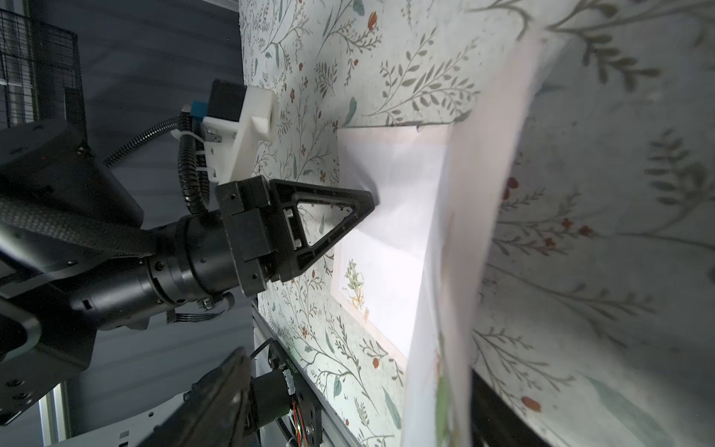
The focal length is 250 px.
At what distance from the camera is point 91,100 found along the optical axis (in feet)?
1.636

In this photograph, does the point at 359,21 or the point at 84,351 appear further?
the point at 359,21

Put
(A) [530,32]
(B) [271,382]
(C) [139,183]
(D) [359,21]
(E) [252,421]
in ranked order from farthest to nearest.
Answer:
(C) [139,183] > (B) [271,382] > (E) [252,421] > (D) [359,21] > (A) [530,32]

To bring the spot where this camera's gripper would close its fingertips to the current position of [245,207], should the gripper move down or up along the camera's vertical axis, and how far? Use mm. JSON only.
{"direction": "up", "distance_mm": 56}

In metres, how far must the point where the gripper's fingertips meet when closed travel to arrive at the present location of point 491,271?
0.092

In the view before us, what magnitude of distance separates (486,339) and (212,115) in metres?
0.220

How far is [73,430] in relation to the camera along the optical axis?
49.7 cm

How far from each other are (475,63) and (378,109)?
8.0 cm

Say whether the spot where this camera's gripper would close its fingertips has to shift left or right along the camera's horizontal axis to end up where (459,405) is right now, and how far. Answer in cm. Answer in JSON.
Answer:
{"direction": "right", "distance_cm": 3.6}

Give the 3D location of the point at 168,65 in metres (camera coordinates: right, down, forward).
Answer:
(-0.397, -0.321, 0.565)

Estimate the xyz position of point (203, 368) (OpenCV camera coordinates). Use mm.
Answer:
(-351, 352, 625)

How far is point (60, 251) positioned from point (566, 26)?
0.249 m

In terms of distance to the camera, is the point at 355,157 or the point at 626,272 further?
the point at 355,157

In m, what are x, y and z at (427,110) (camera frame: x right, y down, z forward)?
(0.053, -0.065, 0.161)

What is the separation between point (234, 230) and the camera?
149mm

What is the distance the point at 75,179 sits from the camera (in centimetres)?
12.3

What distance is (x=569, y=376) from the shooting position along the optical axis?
4.25 inches

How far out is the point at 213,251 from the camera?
0.539 ft

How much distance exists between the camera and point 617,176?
0.303 feet

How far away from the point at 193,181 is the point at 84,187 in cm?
4.9

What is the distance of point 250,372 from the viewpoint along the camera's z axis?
0.274ft

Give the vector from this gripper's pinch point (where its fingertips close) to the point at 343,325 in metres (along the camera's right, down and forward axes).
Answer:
(-0.001, 0.058, 0.175)

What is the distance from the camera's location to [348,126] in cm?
23.9

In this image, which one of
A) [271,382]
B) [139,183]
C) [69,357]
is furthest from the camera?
[139,183]

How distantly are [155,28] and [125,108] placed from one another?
0.602 feet

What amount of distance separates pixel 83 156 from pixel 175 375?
65.3cm

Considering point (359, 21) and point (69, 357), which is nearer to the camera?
point (69, 357)
